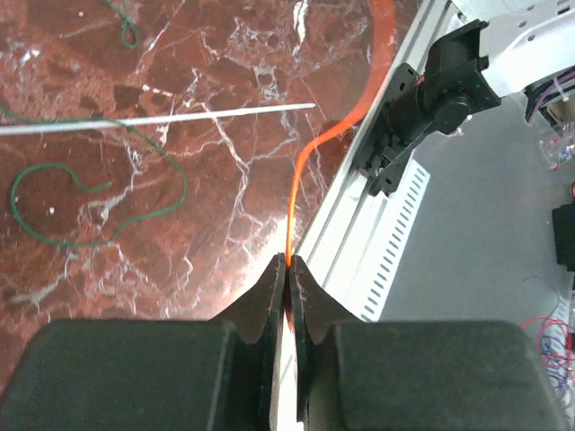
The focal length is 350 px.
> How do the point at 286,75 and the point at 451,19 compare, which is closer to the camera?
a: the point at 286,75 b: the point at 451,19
a: the point at 286,75
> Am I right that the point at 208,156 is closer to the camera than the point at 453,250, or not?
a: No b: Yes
b: Yes
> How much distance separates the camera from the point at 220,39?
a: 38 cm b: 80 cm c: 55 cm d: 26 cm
a: 38 cm
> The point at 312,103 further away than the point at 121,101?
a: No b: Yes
b: Yes
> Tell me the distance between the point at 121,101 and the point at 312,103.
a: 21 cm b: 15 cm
a: 21 cm
